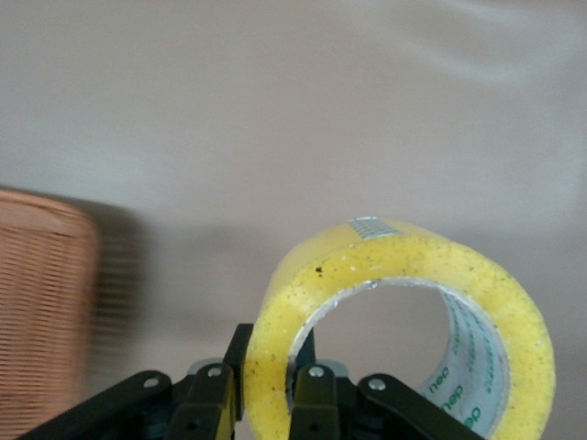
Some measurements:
Operator: Has point (435, 181) got more than 90 cm of space between it and the camera?
Robot: No
Operator: Which sits closer to the camera, point (193, 392) or point (560, 72), in this frame?
Robot: point (193, 392)
Operator: What's the camera depth reading for point (63, 346), in cm? Digits only.
Robot: 36.3
Operator: Depth to point (537, 244), please. (Unit: cm) Digits only.
Robot: 38.6
Operator: What's the depth of point (573, 323) in this frame, in cm? Digits only.
Robot: 39.2
Operator: How far would I have to move to get from point (435, 181) to point (573, 323) in a straight line, in cm? Digits only.
Robot: 22.4
